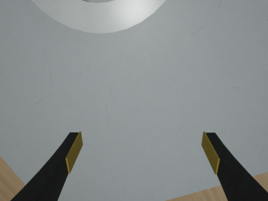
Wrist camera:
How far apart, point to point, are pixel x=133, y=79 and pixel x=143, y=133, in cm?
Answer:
My estimate is 6.4 centimetres.
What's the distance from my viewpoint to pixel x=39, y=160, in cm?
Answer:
Maybe 23.6 centimetres.
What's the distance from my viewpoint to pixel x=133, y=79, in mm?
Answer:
Roughly 191 millimetres from the viewpoint.
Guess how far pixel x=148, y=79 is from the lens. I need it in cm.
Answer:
The depth is 19.0 centimetres.
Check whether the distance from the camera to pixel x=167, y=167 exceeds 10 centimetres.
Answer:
Yes.
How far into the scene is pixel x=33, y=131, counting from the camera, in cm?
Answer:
Roughly 22.0 centimetres from the viewpoint.
